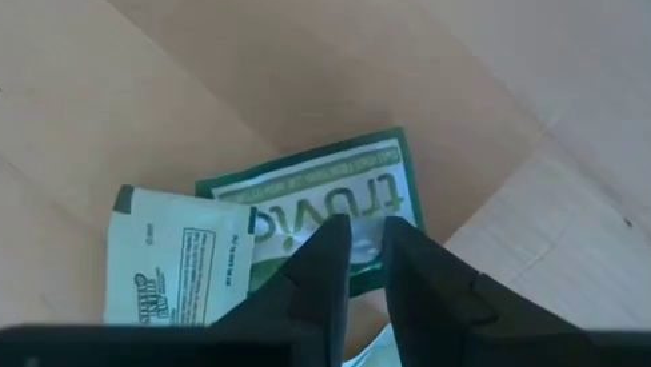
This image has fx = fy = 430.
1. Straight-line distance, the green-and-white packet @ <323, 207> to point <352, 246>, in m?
0.011 metres
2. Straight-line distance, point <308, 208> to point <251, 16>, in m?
0.043 metres
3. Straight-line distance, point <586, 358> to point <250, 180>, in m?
0.070 metres
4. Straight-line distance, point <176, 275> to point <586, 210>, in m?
0.095 metres
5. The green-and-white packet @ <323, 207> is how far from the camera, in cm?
9.3 centimetres
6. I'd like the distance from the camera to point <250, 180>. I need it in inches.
3.7 inches
